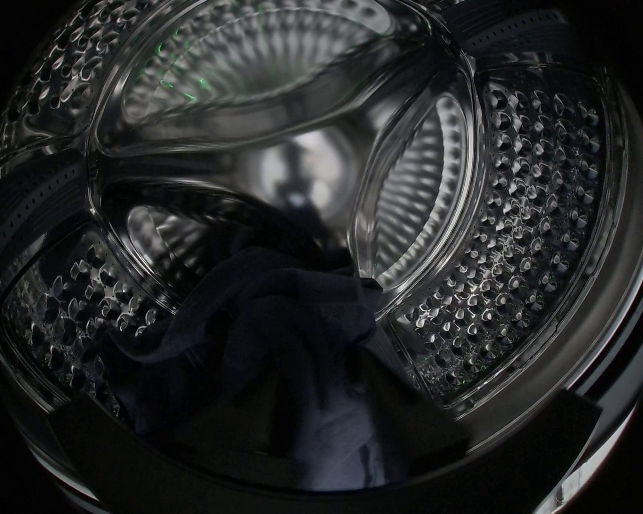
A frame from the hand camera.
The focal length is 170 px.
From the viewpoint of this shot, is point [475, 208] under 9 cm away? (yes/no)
no
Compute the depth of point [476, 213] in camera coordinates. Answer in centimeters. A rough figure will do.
21
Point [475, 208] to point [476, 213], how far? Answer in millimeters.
7
